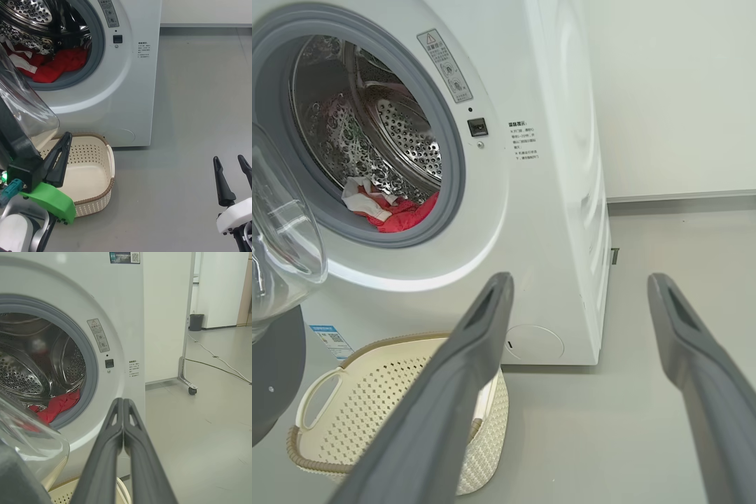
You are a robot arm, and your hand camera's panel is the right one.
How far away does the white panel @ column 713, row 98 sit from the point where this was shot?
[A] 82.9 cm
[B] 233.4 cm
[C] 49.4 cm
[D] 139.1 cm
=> A
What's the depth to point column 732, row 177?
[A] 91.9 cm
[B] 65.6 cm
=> A
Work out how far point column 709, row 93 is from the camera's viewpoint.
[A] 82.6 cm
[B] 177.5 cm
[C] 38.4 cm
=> A
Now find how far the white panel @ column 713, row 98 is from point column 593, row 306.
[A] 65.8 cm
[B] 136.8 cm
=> A
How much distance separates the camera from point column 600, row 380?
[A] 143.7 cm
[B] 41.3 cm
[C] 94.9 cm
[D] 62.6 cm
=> D
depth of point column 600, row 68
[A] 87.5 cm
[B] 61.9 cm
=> A
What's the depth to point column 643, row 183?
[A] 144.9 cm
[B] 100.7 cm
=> B
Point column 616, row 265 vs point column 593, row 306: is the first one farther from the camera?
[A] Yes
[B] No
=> A
